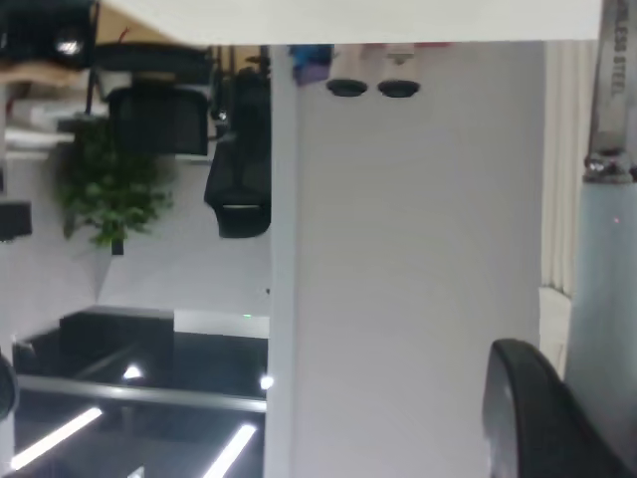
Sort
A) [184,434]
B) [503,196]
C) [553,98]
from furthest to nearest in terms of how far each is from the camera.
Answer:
[184,434]
[503,196]
[553,98]

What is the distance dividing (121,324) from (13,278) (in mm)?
643

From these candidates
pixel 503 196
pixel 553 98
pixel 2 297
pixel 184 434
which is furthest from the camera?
pixel 184 434

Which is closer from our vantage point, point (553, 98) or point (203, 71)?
point (553, 98)

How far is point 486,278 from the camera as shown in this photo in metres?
1.486

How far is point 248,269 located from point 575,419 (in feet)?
9.307

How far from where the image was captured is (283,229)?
1632mm

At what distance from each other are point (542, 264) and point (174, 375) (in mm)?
2311

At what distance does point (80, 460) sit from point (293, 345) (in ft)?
7.505

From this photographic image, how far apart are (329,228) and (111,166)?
5.291 feet

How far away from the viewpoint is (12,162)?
2623 millimetres

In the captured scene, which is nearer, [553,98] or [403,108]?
[553,98]

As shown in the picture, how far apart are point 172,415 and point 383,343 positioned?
195.4 cm

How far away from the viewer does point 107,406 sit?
3274mm

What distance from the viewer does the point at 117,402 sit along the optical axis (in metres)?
3.257

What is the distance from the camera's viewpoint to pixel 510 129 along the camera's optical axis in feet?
4.705

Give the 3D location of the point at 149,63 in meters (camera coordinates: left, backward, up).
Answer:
(0.648, -2.276, 0.679)

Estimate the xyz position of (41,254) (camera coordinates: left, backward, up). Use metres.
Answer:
(1.321, -2.868, -0.039)

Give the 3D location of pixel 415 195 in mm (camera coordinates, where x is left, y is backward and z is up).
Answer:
(-225, -1516, 126)

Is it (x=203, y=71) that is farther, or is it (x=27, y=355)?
(x=27, y=355)

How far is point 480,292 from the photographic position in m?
1.495

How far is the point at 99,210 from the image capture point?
2869 mm

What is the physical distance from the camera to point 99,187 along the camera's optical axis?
9.292ft
